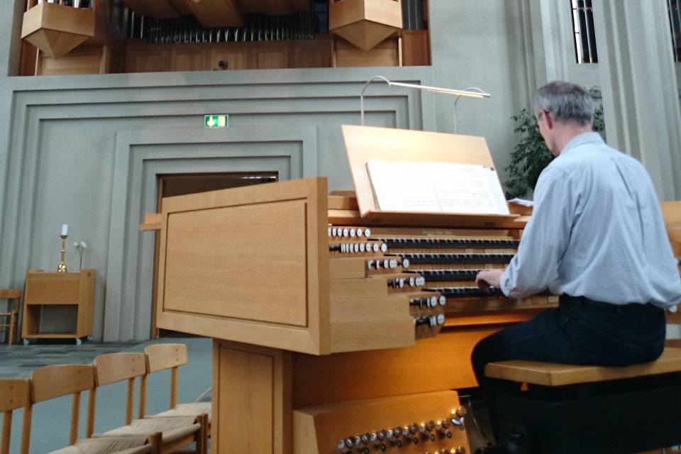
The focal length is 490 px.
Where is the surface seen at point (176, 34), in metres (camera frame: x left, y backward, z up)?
(2.48, -7.36, 2.91)

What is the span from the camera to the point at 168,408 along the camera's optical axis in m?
3.16

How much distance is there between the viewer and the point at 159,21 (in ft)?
24.3

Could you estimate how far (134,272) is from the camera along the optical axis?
641 cm

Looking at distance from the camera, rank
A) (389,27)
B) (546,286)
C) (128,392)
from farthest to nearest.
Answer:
(389,27) > (128,392) > (546,286)

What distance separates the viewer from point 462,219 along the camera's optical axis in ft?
7.51

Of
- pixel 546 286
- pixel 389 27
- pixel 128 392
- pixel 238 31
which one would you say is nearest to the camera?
pixel 546 286

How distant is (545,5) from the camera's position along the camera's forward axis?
21.2ft

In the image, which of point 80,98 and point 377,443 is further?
point 80,98

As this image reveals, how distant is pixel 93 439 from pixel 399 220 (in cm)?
154

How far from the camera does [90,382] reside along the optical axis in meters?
2.03

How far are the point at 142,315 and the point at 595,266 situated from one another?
6.13m

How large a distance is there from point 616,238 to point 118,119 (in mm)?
6747

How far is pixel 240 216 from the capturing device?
58.5 inches

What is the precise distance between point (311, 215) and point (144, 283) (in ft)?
19.1

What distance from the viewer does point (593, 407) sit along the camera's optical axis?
1.30 metres

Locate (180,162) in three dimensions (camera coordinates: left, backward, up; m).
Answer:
(2.18, -6.64, 0.89)

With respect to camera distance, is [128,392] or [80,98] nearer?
[128,392]

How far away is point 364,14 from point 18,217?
5.19 metres

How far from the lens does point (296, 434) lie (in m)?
1.48

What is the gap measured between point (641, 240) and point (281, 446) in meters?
1.21

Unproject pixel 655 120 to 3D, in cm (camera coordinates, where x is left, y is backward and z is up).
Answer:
(-228, -352, 77)

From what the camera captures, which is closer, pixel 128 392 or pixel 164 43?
pixel 128 392
